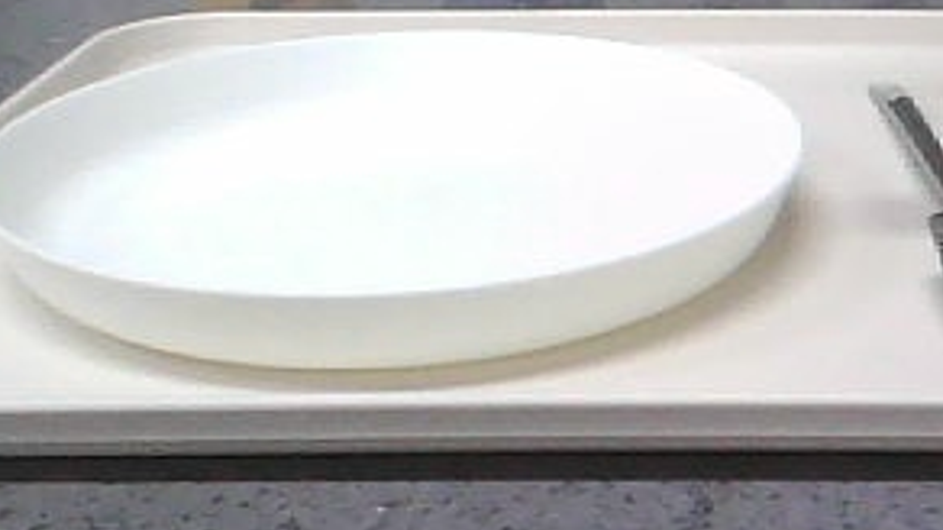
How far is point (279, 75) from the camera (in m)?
0.432
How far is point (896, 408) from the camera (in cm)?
26.0
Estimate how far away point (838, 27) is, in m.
0.502
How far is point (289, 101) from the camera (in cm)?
43.3
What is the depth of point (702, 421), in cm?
26.2
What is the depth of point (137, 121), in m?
0.405
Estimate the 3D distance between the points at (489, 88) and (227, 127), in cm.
7.2
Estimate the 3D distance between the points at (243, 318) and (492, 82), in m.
0.179
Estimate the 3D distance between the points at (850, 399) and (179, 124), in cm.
23.0
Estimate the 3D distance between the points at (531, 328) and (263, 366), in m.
0.051
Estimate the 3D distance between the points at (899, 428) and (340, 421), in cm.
9.2
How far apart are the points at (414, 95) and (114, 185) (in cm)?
9.1
